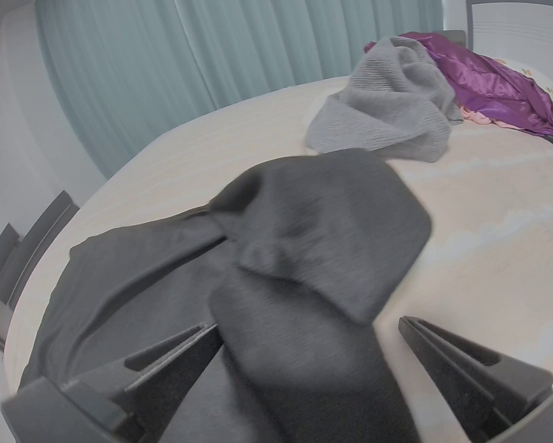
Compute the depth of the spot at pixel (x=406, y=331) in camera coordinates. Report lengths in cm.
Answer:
6.6 centimetres
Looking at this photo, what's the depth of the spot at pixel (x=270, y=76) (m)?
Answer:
1.137 metres
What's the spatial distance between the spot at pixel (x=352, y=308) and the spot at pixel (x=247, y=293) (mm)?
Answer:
47 millimetres
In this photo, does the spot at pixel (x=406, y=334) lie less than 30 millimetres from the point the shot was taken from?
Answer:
nope
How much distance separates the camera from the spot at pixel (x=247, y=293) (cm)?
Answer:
8.5 centimetres
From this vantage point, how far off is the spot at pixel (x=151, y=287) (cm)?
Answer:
15.0 centimetres
